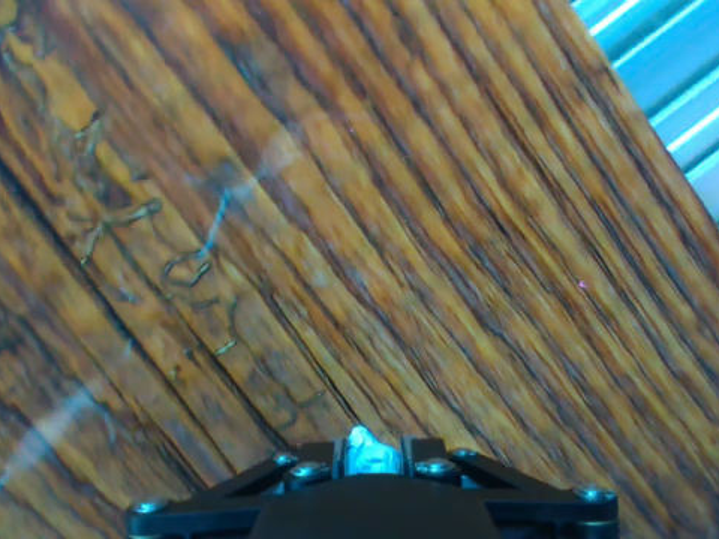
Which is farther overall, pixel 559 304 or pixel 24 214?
pixel 559 304

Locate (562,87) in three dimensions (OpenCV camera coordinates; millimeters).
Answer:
(112, -100, 368)

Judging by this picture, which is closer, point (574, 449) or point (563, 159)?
point (563, 159)

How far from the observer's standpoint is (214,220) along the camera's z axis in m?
0.369

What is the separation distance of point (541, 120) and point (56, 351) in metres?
0.294

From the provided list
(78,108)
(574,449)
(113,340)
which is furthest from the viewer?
(574,449)

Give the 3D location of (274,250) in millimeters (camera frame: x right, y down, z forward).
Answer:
(-47, -10, 374)

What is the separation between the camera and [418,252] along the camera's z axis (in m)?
0.380

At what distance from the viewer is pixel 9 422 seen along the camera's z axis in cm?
38.2

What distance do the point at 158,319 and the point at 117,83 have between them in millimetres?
126

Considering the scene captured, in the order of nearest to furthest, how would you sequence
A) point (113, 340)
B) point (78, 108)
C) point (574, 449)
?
point (78, 108) → point (113, 340) → point (574, 449)

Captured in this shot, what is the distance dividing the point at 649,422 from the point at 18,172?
1.261 ft

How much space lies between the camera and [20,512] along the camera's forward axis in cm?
39.2

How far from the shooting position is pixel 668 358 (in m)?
0.402

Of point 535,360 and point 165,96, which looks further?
point 535,360

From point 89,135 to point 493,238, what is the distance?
223 mm

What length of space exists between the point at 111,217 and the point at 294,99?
11.6 centimetres

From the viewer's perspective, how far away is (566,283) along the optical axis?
38.9 cm

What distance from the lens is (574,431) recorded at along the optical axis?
0.407m

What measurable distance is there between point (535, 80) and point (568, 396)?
0.185 meters

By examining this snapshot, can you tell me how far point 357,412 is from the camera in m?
0.395

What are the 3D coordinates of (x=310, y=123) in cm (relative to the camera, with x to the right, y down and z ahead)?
(-2.6, -7.8, 36.3)

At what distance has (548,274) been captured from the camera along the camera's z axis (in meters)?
0.388
